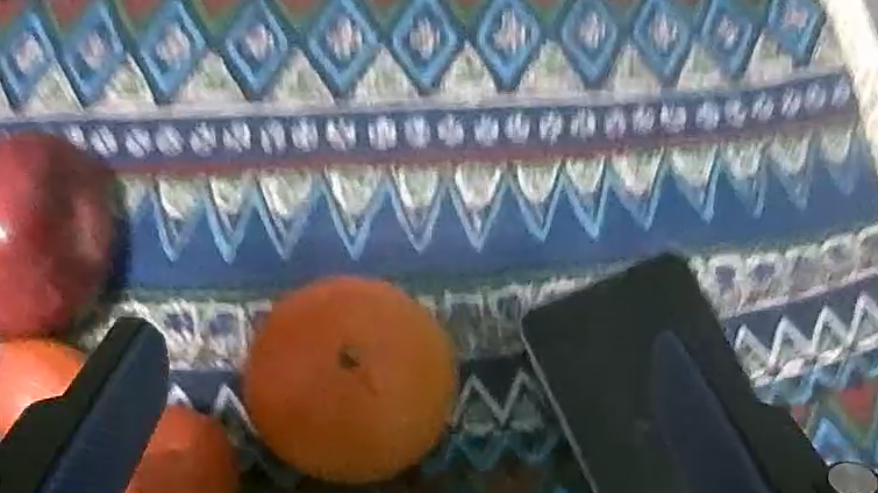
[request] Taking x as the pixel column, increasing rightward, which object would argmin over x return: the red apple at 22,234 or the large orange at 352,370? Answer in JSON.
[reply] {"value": "the red apple"}
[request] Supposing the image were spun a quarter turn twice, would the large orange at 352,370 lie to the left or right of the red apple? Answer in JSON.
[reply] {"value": "left"}
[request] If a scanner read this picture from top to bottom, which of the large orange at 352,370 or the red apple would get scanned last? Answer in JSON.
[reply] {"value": "the large orange"}
